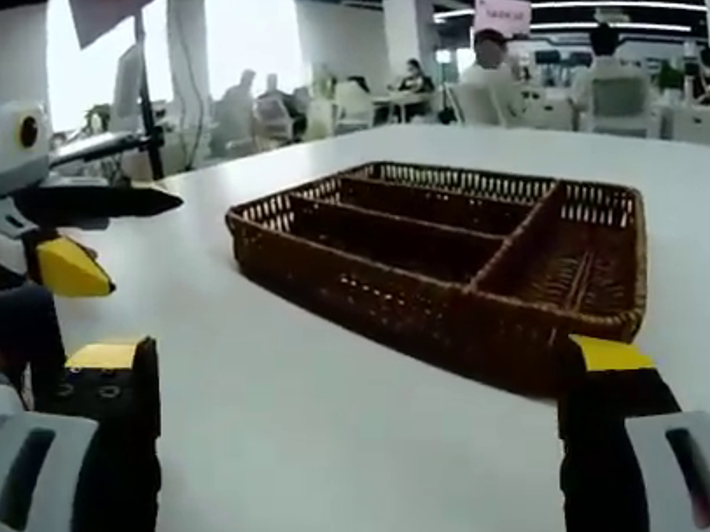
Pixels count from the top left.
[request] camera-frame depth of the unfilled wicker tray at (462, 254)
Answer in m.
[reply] 0.274 m
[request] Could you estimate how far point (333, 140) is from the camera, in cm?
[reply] 105.9 cm
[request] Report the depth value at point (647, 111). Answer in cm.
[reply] 142.9 cm
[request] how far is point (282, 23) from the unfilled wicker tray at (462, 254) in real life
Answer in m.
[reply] 5.077 m
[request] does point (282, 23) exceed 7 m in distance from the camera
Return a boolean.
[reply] false
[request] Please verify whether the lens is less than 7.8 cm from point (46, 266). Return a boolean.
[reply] false
